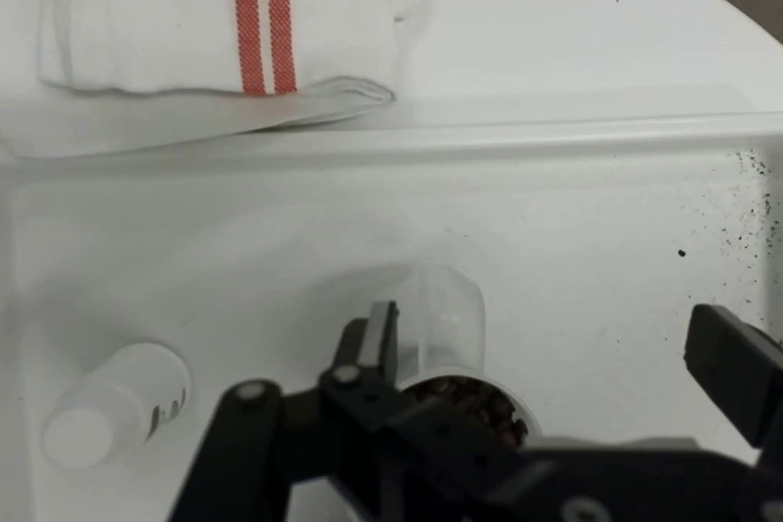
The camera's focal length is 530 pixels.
Q1. Is the width of the small pale bottle located at (120, 406) above 0.97 inches? (yes/no)
A1. yes

Q2. Between the small pale bottle located at (120, 406) and the jar located at (483, 406), what's the distance? A rough figure will do.
A2. 6 inches

Q3. The small pale bottle located at (120, 406) — how long is it? A rough figure will do.
A3. 3 inches

